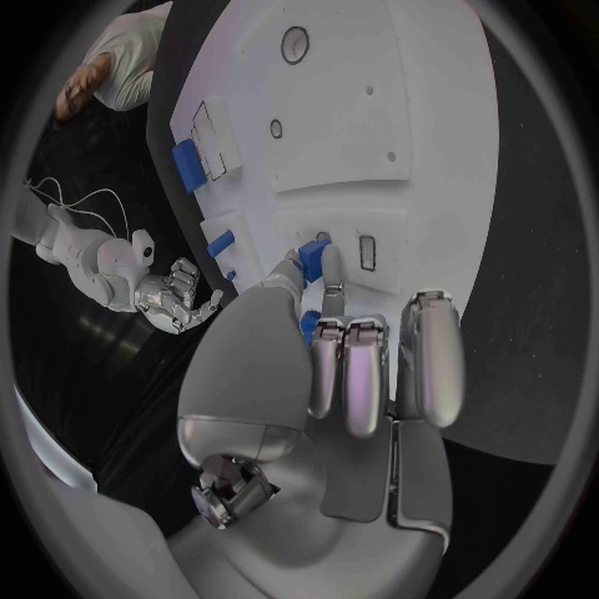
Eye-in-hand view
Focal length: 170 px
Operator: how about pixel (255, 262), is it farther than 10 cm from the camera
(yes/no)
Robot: Yes
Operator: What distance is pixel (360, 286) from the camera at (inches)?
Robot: 5.8 in
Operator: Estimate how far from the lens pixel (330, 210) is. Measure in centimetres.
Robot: 12.3 cm
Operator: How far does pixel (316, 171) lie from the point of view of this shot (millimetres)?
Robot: 108 mm
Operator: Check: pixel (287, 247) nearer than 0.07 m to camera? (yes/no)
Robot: No
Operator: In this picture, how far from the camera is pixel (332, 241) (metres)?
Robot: 0.136 m
